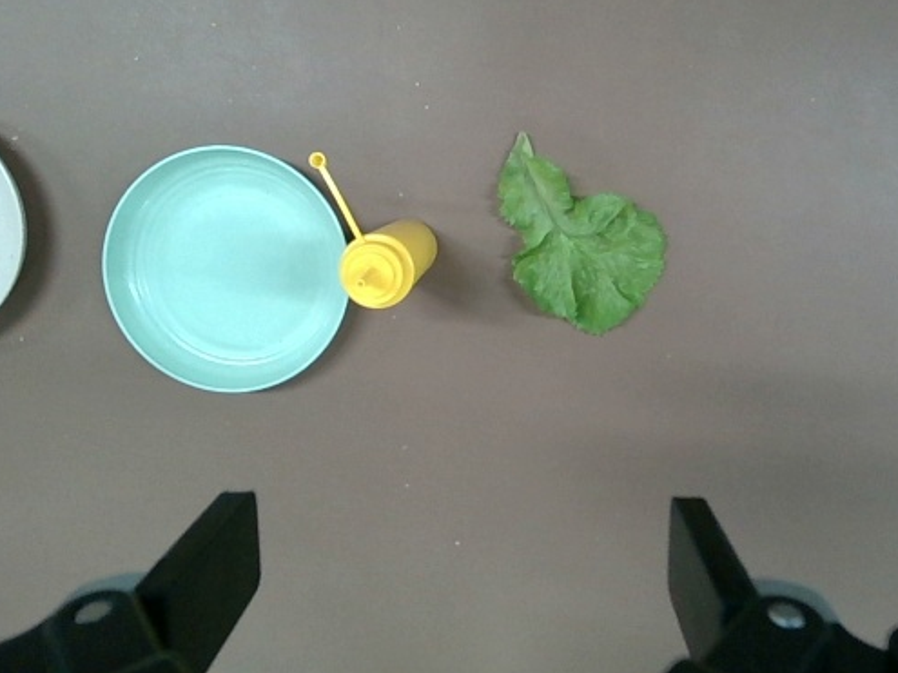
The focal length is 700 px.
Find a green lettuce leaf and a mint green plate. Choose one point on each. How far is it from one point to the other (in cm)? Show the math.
Green lettuce leaf: at (590, 262), depth ≈ 56.8 cm
Mint green plate: at (224, 243), depth ≈ 57.1 cm
Gap across the image ≈ 29.9 cm
Depth gap = 57.1 - 56.8 = 0.3 cm
Total distance = √(gap across the image² + depth gap²) = √(29.9² + 0.3²) = 29.9 cm
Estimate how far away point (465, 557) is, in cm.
61.1
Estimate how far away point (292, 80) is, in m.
0.57
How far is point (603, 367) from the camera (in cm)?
59.3
